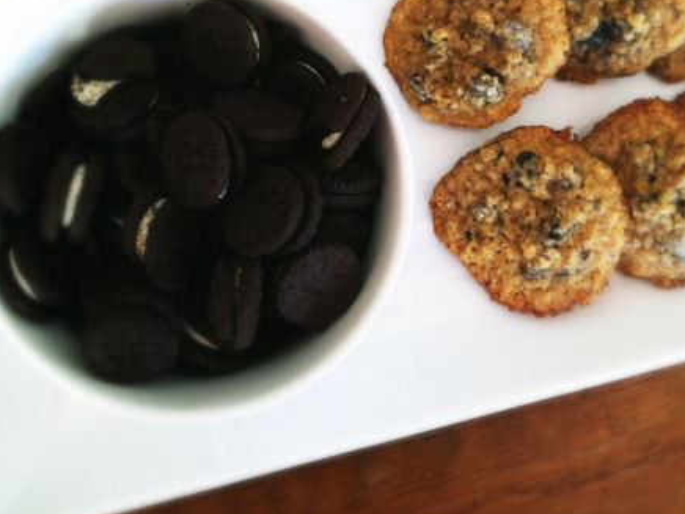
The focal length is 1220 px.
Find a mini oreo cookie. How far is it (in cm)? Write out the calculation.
Location: (162, 239)
Opposite edges: (142, 190), (181, 288)
Span in pixels = √((181 − 142)² + (288 − 190)²) = 105 px
True span ≈ 2.7 cm
Depth = focal length × true span / span in pixels = 1220 × 2.7 / 105 = 31.4 cm
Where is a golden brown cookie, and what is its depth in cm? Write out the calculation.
Location: (533, 219)
Opposite edges: (454, 165), (610, 274)
Span in pixels = √((610 − 454)² + (274 − 165)²) = 190 px
True span ≈ 5.7 cm
Depth = focal length × true span / span in pixels = 1220 × 5.7 / 190 = 36.6 cm
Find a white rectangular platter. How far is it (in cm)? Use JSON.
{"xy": [431, 293], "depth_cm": 37.2}
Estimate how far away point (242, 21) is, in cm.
32.4
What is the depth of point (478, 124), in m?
0.38
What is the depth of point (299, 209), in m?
0.31
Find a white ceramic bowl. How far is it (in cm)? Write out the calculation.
Location: (60, 335)
Opposite edges: (66, 2), (289, 392)
Span in pixels = √((289 − 66)² + (392 − 2)²) = 449 px
True span ≈ 11.8 cm
Depth = focal length × true span / span in pixels = 1220 × 11.8 / 449 = 32.1 cm
